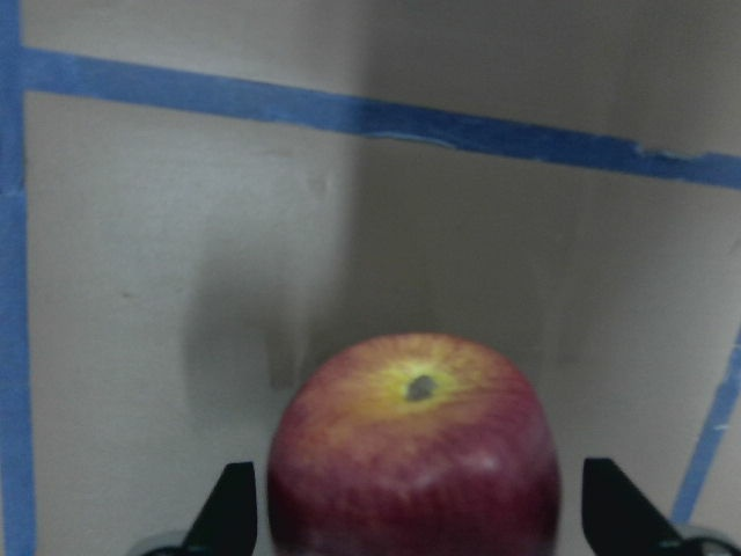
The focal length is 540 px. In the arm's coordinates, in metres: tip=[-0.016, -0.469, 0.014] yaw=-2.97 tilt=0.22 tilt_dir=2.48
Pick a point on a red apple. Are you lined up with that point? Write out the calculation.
Red apple: at (412, 448)
Where the gripper would land: (415, 472)
Error right in the image ≈ -0.004 m
Error up in the image ≈ 0.018 m
Image right, in the arm's axes = (cos(yaw), sin(yaw)) = (cos(-2.97), sin(-2.97)) = (-0.985, -0.171)
Image up, in the arm's axes = (-sin(yaw), cos(yaw)) = (0.171, -0.985)
Move = error right * image right + error up * image up = -0.004 * (-0.985, -0.171) + 0.018 * (0.171, -0.985) = (0.007, -0.017) m
Goal = tip + move = (-0.016, -0.469) + (0.007, -0.017) = (-0.009, -0.486) m
Distance to move = sqrt(0.007^2 + (-0.017)^2) = 0.018 m
Lined up (within 0.02 m)? 0.018 < 0.02, so yes
